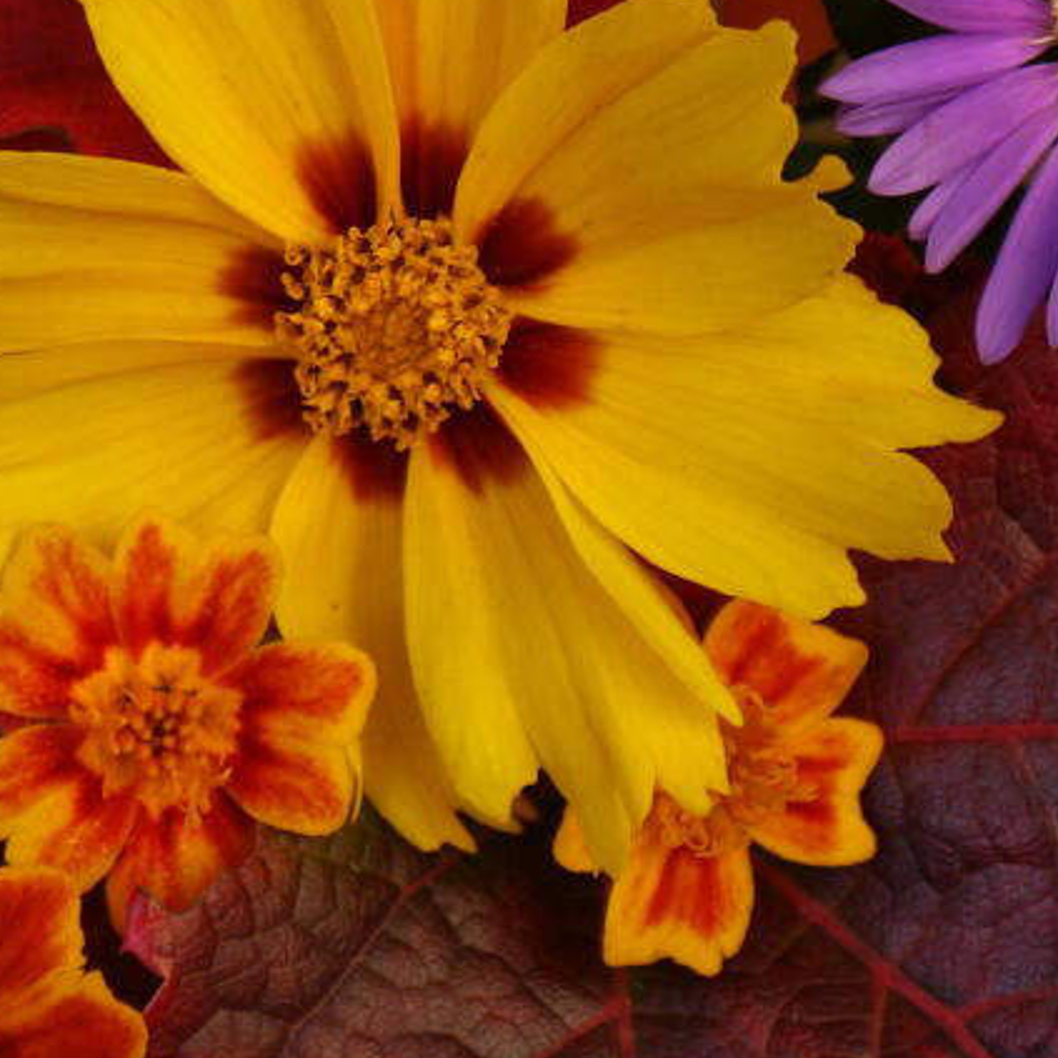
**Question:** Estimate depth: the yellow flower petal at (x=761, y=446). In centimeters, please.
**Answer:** 15.5 cm, roughly.

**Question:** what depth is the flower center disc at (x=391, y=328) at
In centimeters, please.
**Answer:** That's 15.7 cm.

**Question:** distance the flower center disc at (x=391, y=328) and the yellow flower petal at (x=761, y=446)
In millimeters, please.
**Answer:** approx 19 mm

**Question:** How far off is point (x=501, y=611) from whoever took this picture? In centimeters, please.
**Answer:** Approximately 15.8 cm.

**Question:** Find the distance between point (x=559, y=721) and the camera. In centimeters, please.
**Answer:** Depth: 15.7 cm.

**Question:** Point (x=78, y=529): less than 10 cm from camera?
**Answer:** no

